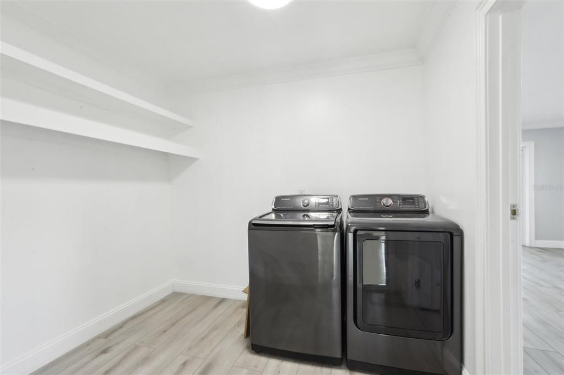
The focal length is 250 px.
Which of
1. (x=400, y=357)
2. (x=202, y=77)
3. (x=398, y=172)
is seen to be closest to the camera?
(x=400, y=357)

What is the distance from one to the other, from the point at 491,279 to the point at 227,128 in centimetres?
241

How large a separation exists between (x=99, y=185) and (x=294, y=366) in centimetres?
206

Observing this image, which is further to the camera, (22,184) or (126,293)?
(126,293)

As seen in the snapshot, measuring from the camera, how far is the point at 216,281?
2693 millimetres

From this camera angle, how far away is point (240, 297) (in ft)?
8.56

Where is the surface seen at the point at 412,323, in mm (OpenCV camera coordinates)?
(784, 817, 1479)

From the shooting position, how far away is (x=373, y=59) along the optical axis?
7.25ft

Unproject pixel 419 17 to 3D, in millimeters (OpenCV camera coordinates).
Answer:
(961, -1192, 1718)

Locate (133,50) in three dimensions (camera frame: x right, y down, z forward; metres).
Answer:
(-1.26, -1.16, 2.08)

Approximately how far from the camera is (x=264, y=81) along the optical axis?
8.22ft

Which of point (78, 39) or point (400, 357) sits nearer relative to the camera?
point (400, 357)

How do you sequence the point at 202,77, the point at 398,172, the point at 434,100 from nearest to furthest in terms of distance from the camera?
the point at 434,100 → the point at 398,172 → the point at 202,77

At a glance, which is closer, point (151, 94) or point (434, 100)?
point (434, 100)

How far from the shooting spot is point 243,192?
8.49ft

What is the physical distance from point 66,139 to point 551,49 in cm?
395

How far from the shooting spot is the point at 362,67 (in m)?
2.26

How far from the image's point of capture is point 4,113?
4.05ft

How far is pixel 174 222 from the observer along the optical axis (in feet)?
9.31

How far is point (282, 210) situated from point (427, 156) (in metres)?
1.33

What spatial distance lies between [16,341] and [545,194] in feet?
23.9

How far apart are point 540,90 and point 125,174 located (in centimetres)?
475

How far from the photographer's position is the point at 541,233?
15.1 feet
